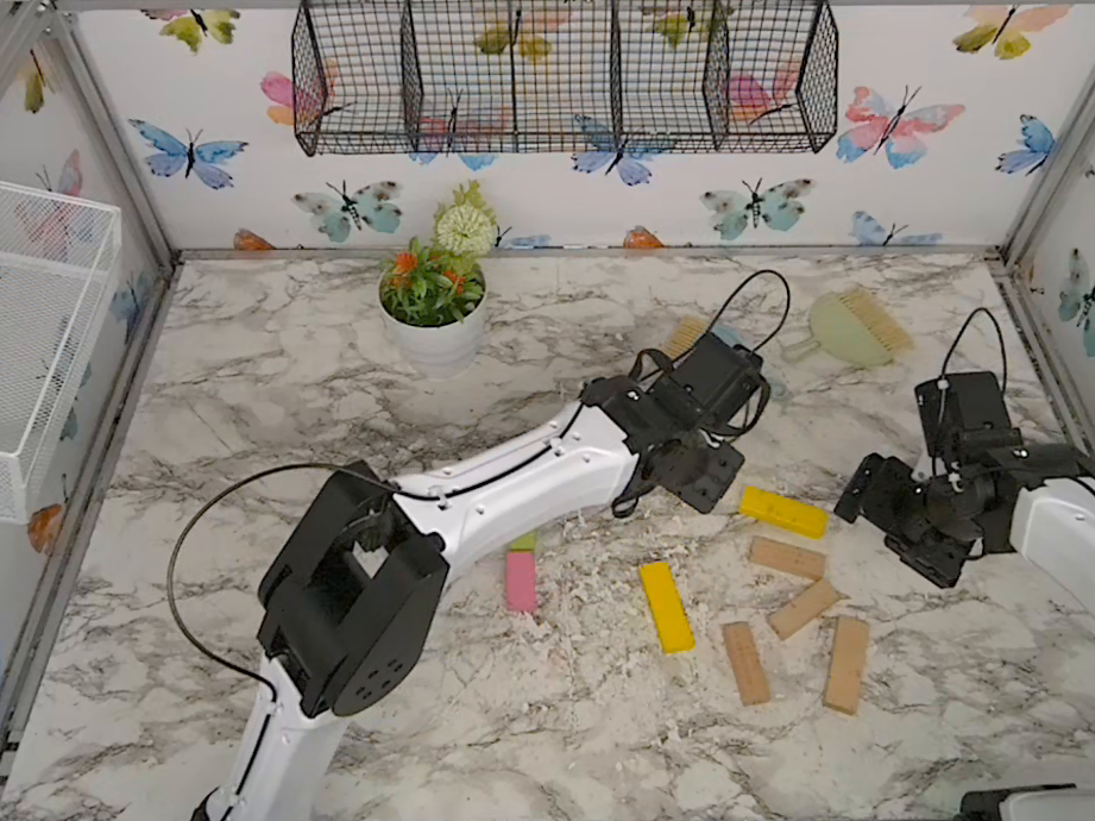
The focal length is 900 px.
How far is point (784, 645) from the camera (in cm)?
89.5
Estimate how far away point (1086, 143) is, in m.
1.10
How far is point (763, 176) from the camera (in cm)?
118.7
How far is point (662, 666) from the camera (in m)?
0.88
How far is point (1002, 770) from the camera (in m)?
0.82
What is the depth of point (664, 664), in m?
0.88
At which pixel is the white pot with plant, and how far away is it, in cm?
(433, 288), 97.6 cm
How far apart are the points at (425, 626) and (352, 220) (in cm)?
81.1
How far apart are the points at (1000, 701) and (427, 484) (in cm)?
65.2
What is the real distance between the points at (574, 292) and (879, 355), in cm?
39.5
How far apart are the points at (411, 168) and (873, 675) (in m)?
0.79
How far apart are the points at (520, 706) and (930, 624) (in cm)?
42.4
